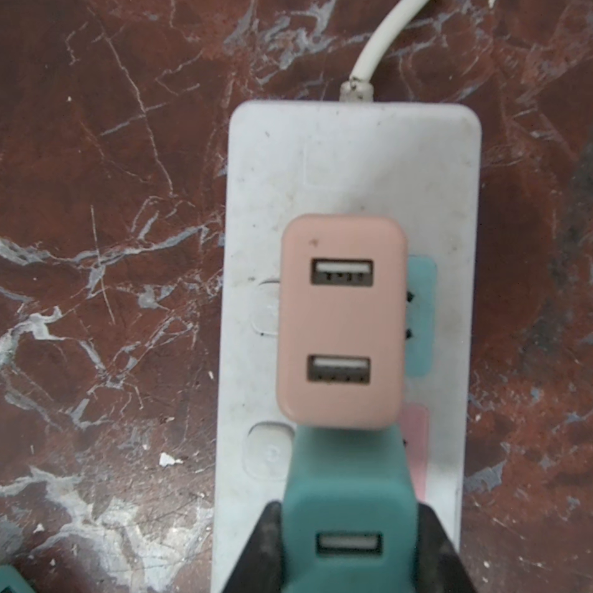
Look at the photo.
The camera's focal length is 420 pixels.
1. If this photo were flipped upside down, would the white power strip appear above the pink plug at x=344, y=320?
no
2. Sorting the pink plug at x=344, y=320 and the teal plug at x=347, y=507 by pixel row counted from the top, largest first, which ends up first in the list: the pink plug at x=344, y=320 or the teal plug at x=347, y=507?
the teal plug
